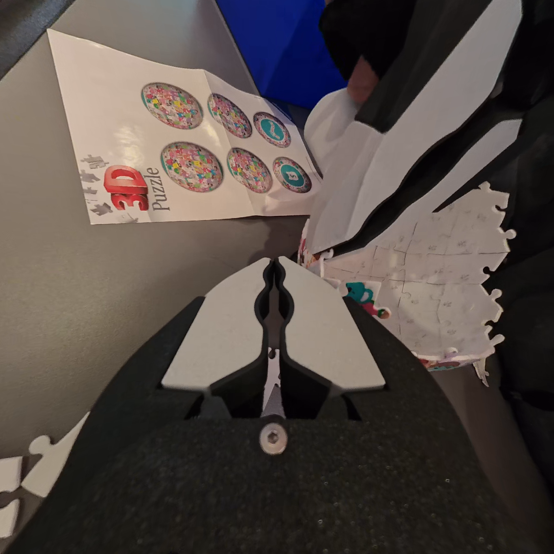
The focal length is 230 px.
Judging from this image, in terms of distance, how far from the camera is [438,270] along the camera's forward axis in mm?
170

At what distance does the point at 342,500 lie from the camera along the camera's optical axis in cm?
4.1

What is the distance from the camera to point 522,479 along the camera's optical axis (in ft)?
0.86

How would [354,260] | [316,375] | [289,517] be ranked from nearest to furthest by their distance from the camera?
1. [289,517]
2. [316,375]
3. [354,260]

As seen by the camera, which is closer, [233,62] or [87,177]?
[87,177]

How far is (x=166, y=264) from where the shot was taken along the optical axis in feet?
0.47

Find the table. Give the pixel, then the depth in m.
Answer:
[89,284], 0.119 m

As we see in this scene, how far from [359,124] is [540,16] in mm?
53

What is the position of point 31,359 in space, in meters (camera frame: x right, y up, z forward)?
(-0.105, -0.035, 0.100)

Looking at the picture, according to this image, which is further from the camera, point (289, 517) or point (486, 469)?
point (486, 469)

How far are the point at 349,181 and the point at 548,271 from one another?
0.40 meters

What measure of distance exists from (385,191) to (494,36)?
0.146 feet

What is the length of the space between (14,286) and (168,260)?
0.07 meters

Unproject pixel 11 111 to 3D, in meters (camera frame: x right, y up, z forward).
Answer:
(-0.146, 0.091, 0.128)

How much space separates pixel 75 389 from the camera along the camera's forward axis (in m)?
0.10

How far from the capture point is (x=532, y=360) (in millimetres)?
310

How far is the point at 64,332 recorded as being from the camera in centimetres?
10.8

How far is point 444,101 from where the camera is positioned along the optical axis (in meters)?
0.07
